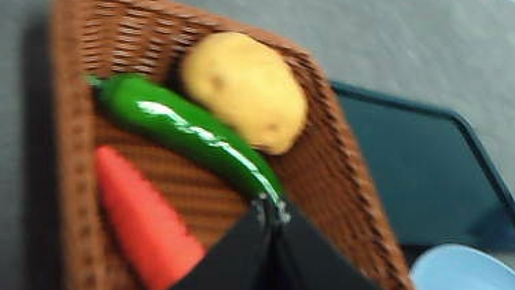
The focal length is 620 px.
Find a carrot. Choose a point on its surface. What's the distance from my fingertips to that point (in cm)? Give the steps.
Where the fingertips would meet: pixel (277, 241), depth ≈ 12.3 cm
Carrot: pixel (146, 232), depth ≈ 30.1 cm
Ahead = object depth − fingertip depth = 30.1 − 12.3 = 17.8 cm
Right of the fingertips ≈ -6.2 cm
Down from the fingertips ≈ 3.9 cm
Distance = √(ahead² + right² + down²) = √(17.8² + (-6.2)² + 3.9²) = 19.2 cm
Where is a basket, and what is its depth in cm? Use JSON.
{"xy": [81, 175], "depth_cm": 26.7}
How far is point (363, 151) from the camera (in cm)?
51.8
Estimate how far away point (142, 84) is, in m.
0.358
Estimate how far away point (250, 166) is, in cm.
36.9
